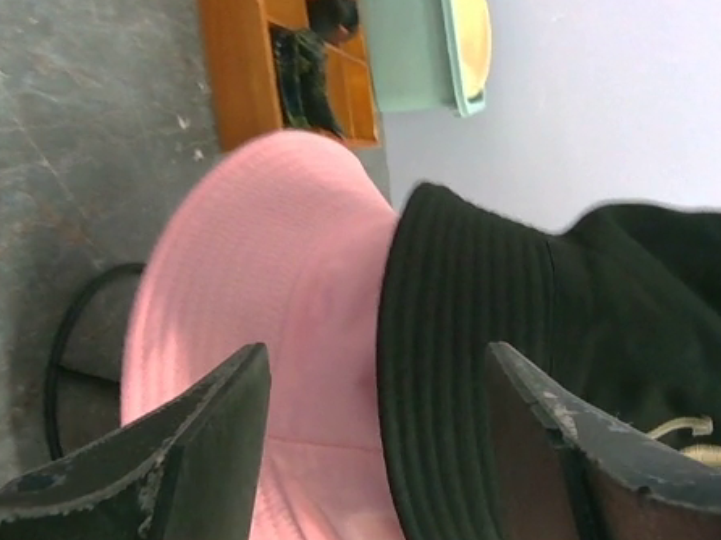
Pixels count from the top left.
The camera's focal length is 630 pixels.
(1) closer one? pixel 204,210 / pixel 131,143
Solution: pixel 204,210
(2) Check if pixel 560,162 is closer to camera than pixel 42,383. True or false?
Solution: false
(3) Give me the depth of pixel 59,442.
Solution: about 29.7 cm
(4) What's the depth to pixel 31,309?
Solution: about 29.2 cm
(5) What's the depth to pixel 286,212?
Solution: about 28.9 cm
(6) distance pixel 131,143 and pixel 286,212
Solution: about 13.7 cm
